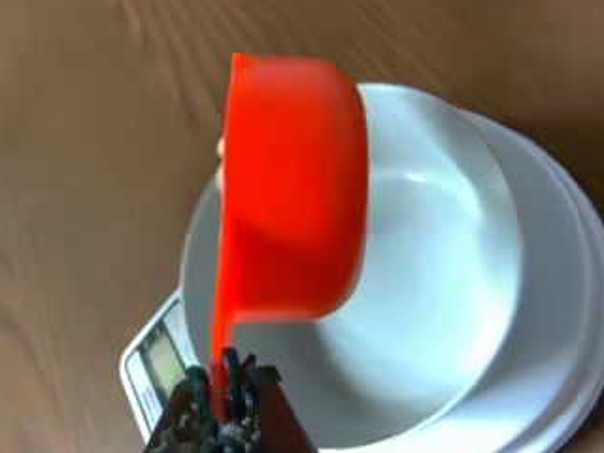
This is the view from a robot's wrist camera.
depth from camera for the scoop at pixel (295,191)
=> 114 millimetres
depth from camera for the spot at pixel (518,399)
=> 202 millimetres
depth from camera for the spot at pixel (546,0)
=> 279 millimetres
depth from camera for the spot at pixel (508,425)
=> 202 millimetres
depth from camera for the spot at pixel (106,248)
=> 380 millimetres
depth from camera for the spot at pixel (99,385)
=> 348 millimetres
